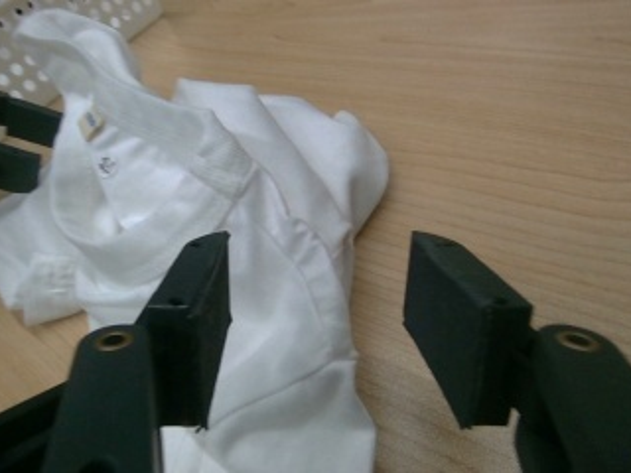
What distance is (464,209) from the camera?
0.575ft

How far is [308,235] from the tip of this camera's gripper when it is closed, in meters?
0.027

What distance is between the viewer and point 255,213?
138mm

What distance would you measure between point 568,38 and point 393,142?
0.355ft

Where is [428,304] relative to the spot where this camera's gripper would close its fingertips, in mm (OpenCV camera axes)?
(23, 8, -23)

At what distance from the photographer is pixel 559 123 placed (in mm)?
192

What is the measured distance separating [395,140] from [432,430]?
13.5 cm

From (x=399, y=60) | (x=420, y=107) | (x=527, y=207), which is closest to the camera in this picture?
(x=527, y=207)

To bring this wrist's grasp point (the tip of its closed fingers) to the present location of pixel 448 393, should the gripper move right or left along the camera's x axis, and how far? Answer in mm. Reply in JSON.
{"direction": "right", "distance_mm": 25}

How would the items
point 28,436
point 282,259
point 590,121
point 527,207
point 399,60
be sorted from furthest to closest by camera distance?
point 399,60 → point 590,121 → point 527,207 → point 282,259 → point 28,436

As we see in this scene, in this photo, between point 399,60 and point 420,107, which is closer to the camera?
point 420,107

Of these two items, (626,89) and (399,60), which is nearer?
(626,89)

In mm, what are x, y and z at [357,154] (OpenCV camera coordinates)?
(17, -34, 180)

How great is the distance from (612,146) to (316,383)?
151 millimetres

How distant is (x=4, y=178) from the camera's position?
0.680 ft

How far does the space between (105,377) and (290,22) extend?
33.7cm

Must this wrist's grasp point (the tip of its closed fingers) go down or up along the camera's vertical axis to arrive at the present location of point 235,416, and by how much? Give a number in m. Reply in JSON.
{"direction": "down", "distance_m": 0.041}

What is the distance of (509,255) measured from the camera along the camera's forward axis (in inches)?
6.20

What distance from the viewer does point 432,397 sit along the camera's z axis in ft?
0.434

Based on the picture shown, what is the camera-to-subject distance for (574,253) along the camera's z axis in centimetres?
15.2

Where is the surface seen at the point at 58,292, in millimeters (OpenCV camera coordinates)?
(-119, 26, 188)

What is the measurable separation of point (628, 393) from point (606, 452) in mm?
13

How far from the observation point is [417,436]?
12.7 centimetres

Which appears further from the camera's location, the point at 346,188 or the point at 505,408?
the point at 346,188

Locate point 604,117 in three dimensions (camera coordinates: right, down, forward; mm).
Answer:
(120, -50, 188)

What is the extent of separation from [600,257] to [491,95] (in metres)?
0.102

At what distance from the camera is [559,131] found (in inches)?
7.45
